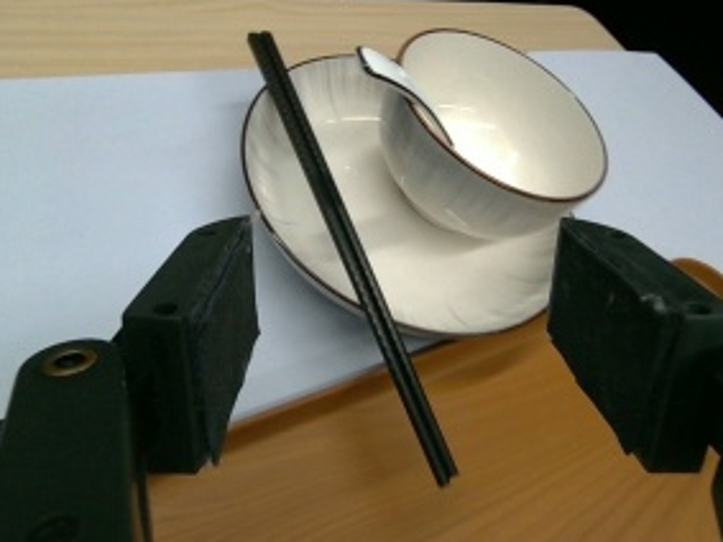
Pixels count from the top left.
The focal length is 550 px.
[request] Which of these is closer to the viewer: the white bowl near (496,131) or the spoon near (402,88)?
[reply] spoon
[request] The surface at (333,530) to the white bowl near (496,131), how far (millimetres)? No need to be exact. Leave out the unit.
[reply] 218
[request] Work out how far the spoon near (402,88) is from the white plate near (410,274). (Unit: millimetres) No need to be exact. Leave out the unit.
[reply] 91
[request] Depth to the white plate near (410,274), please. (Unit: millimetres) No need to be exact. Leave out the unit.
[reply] 272
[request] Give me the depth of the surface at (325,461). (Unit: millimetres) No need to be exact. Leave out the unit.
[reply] 212
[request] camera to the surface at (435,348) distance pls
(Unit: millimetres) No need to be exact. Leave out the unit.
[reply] 249
